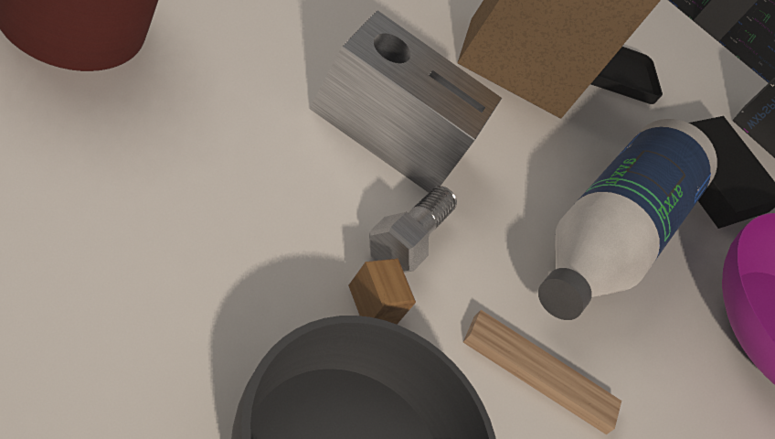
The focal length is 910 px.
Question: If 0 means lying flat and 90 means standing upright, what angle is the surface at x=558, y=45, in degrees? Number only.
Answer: 90

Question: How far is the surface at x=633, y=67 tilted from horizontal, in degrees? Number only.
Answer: 0

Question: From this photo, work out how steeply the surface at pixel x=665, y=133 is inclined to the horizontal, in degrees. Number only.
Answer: 35

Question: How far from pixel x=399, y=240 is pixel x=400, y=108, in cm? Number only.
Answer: 9.3

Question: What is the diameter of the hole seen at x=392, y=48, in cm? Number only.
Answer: 2.6

